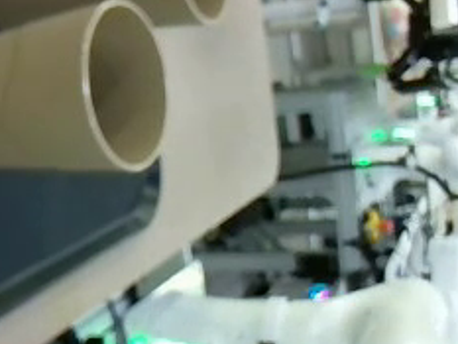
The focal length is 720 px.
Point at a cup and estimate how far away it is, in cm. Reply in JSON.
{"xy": [57, 93], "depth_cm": 32.3}
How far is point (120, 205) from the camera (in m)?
0.652
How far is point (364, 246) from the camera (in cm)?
226.5
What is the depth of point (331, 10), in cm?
214.1
